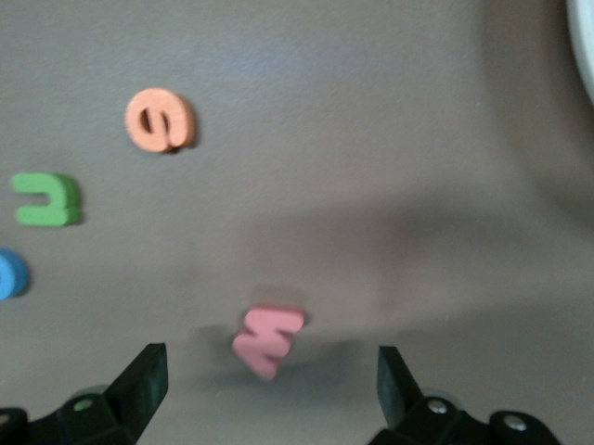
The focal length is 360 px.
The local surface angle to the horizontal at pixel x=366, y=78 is 0°.
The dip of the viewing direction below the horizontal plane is 78°.
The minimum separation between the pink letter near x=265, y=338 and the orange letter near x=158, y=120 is 7.6 cm.
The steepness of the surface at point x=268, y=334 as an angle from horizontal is 3°.
